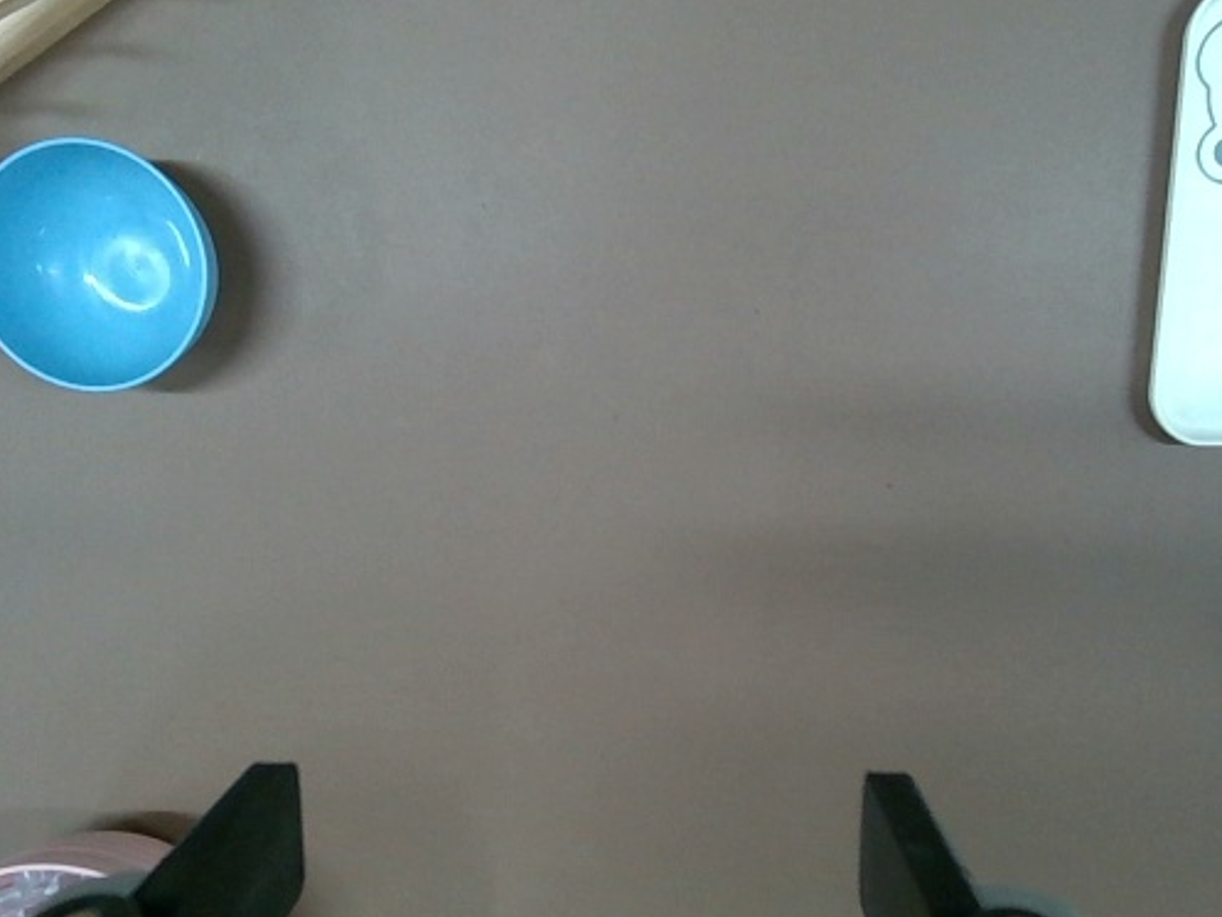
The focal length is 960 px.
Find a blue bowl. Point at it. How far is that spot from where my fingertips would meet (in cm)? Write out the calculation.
Where the fingertips would meet: at (582, 826), depth ≈ 16.4 cm
Blue bowl: at (89, 271), depth ≈ 55.1 cm
Forward = object depth - fingertip depth = 55.1 - 16.4 = 38.7 cm
Right of the fingertips ≈ -31.1 cm
Down from the fingertips ≈ -17.5 cm
Straight-line distance = √(forward² + right² + down²) = √(38.7² + (-31.1)² + (-17.5)²) = 52.6 cm
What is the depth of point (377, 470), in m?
0.58
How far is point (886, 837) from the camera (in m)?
0.13
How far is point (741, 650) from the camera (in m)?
0.60
